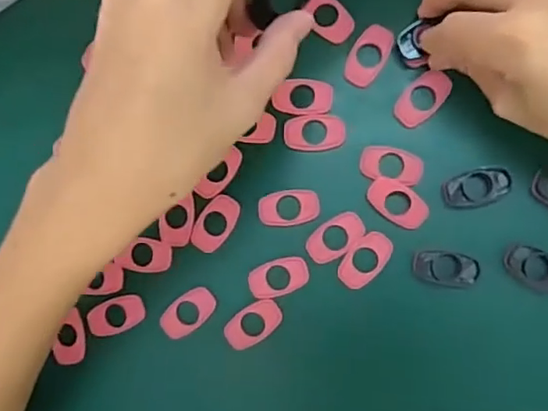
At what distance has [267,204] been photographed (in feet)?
1.01

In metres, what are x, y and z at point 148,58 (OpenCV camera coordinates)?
(-0.041, -0.048, 0.184)

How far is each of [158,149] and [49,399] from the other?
0.623 feet

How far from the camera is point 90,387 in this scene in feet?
1.06

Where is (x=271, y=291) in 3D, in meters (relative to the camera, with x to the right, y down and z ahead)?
(-0.001, 0.046, 0.307)

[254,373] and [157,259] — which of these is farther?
[254,373]

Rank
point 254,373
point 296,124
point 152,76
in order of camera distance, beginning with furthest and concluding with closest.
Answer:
point 254,373, point 296,124, point 152,76

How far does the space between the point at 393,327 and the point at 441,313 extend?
1.33 inches

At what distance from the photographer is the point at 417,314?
390 millimetres

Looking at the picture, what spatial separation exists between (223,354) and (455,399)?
158mm

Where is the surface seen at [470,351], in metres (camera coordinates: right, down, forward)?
(0.132, 0.098, 0.380)

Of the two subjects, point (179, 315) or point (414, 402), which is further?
point (414, 402)

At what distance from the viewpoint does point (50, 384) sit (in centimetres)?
31.3

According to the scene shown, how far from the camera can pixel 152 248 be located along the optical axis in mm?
315

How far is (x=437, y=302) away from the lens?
1.270 ft

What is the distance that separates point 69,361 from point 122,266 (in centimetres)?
6.1

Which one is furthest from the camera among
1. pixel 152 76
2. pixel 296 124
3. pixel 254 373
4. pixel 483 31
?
pixel 254 373

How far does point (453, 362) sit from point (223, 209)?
195 mm

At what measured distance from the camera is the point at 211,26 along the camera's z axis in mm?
188

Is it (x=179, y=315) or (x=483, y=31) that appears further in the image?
(x=179, y=315)

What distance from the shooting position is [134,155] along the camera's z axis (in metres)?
0.19

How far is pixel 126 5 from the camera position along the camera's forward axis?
0.18m

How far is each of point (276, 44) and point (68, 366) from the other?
8.50 inches
